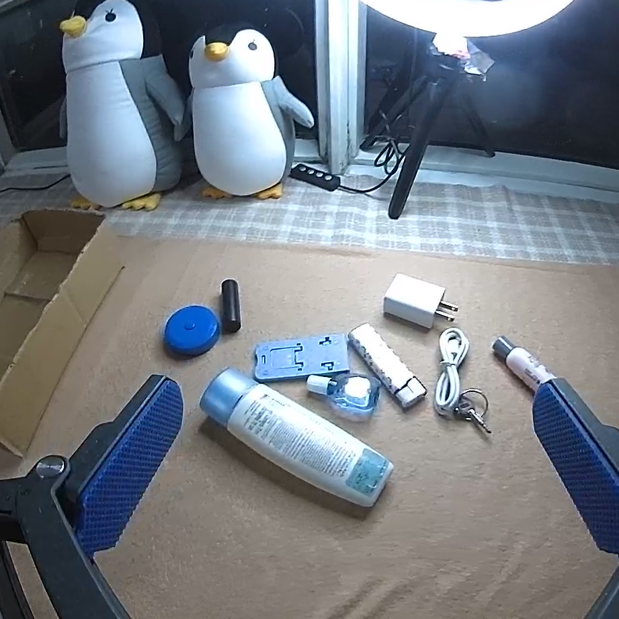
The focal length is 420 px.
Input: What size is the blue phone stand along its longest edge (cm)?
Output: roughly 7.8 cm
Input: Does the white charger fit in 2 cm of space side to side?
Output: nope
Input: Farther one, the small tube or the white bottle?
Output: the small tube
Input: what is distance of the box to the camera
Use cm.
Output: roughly 30.9 cm
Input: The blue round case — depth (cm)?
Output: roughly 33.9 cm
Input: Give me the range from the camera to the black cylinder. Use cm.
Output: roughly 36.1 cm
